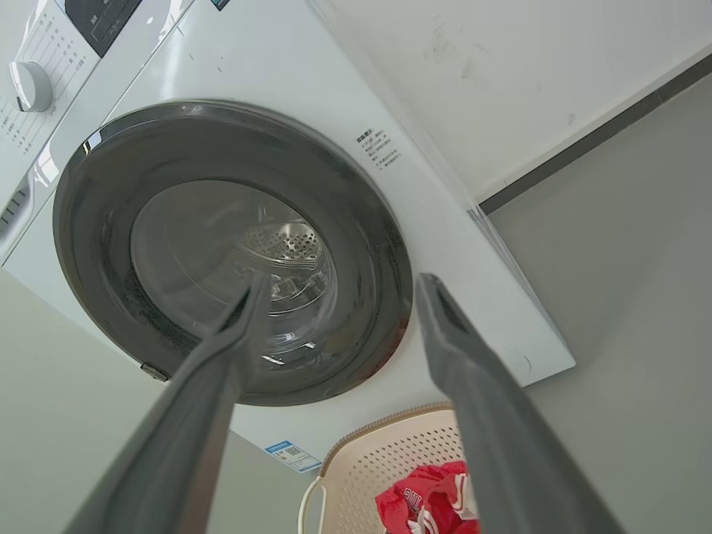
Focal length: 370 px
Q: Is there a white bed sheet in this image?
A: Nope
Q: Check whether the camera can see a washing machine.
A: Yep
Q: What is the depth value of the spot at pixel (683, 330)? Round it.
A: 56 cm
